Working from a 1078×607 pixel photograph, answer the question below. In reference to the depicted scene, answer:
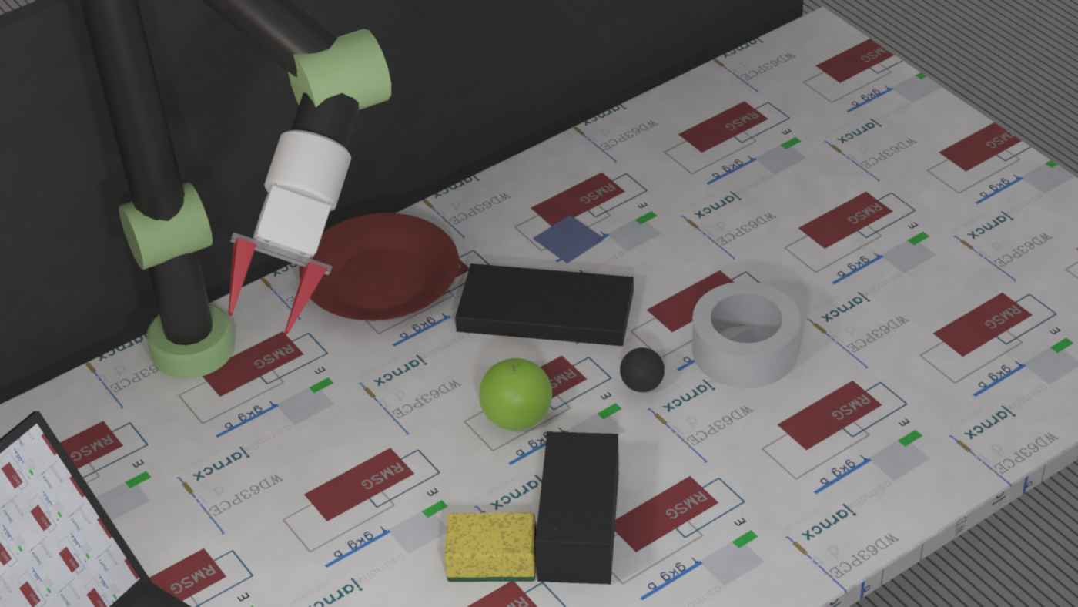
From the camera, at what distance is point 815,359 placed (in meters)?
2.172

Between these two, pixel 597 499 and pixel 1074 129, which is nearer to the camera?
pixel 597 499

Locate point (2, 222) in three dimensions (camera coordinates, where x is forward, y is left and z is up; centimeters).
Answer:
(210.3, 55.6, 8.4)

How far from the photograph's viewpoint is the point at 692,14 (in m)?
2.574

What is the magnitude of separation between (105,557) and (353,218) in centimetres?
55.9

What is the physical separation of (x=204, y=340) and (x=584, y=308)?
41.2 centimetres

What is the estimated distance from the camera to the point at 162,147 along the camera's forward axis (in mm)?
2020

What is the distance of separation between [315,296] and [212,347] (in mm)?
137

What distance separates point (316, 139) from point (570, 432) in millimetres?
409

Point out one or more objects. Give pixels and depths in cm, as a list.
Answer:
- ball (642,370): 211.4 cm
- box (577,508): 195.2 cm

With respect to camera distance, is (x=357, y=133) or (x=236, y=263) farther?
(x=357, y=133)

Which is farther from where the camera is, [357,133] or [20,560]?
[357,133]

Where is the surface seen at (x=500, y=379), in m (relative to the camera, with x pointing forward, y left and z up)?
(2.074, 0.040, -0.078)

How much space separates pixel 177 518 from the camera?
2045mm

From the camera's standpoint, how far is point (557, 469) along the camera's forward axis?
198.9 cm

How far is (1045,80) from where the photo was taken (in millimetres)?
3820

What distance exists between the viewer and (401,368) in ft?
7.175

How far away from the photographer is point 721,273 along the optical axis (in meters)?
2.276
